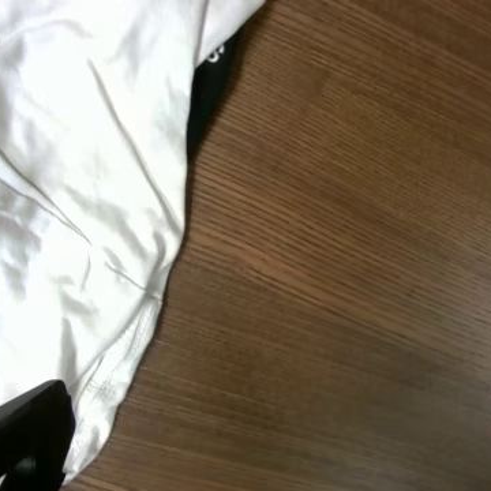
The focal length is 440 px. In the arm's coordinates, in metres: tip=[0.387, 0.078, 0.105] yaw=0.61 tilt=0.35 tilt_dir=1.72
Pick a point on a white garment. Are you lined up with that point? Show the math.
White garment: at (21, 94)
Going straight down, the gripper lands at: (247, 282)
Gap right in the image ≈ -0.085 m
Gap up in the image ≈ 0.078 m
Image right, in the arm's axes = (cos(yaw), sin(yaw)) = (cos(0.61), sin(0.61)) = (0.820, 0.573)
Image up, in the arm's axes = (-sin(yaw), cos(yaw)) = (-0.573, 0.820)
Move = gap right * image right + gap up * image up = -0.085 * (0.820, 0.573) + 0.078 * (-0.573, 0.820) = (-0.114, 0.015) m
New position = tip + move = (0.387, 0.078) + (-0.114, 0.015) = (0.273, 0.093) m
Length of the move = sqrt((-0.114)^2 + 0.015^2) = 0.115 m
Lined up (within 0.02 m)? 0.115 >= 0.02, so no
